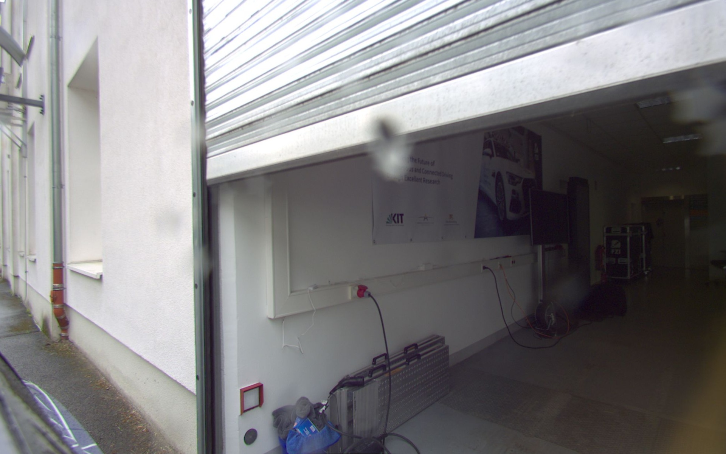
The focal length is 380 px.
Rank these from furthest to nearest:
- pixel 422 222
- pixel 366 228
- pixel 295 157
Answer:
pixel 422 222 > pixel 366 228 > pixel 295 157

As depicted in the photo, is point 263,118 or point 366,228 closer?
point 263,118

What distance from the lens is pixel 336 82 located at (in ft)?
4.43

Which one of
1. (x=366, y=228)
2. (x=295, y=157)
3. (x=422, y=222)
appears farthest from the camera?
(x=422, y=222)

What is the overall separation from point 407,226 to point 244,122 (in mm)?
1957

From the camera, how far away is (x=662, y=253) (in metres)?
12.2

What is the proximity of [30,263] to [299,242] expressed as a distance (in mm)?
6743

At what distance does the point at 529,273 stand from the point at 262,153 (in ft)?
15.4

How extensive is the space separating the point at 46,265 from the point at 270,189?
4.97 meters

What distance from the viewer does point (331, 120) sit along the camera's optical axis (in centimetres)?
149

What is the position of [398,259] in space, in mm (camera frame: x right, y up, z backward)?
(342, -272, -3147)

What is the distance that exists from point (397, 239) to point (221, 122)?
1.70m

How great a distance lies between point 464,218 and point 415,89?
117 inches

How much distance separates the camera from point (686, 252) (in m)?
11.7

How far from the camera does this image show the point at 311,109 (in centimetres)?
145

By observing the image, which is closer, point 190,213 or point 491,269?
point 190,213

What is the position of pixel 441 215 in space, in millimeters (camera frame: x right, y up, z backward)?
(797, 96, -3591)

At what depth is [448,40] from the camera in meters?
1.00

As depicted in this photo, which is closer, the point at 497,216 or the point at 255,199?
the point at 255,199

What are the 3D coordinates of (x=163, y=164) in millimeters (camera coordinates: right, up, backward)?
(-1100, 338, -2138)

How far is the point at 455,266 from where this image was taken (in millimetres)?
3704

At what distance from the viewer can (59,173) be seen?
16.6ft

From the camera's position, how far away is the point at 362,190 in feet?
4.00
